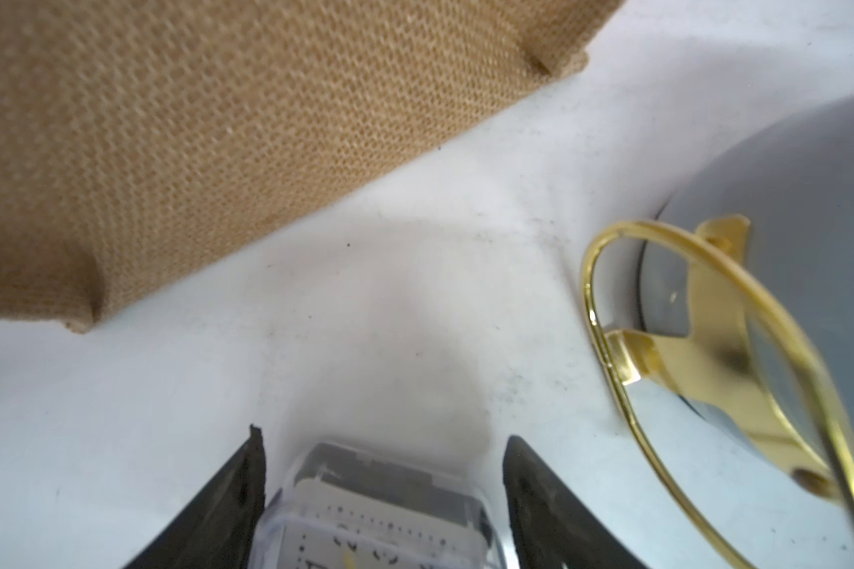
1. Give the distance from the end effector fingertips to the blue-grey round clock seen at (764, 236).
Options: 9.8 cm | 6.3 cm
9.8 cm
